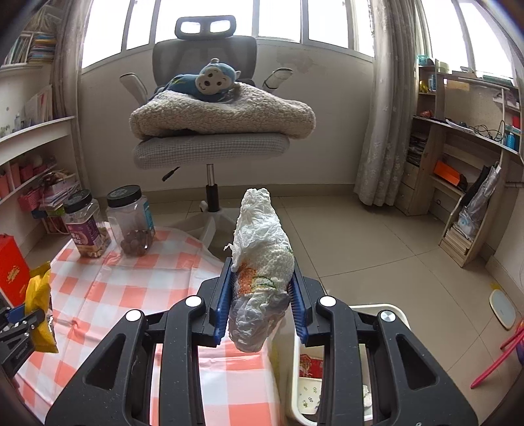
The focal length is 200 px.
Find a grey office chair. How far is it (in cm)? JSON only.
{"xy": [213, 144], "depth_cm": 47.7}
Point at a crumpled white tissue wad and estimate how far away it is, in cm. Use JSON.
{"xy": [262, 246], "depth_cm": 10.6}
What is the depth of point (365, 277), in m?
0.732
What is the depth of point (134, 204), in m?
0.394
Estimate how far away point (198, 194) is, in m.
1.315
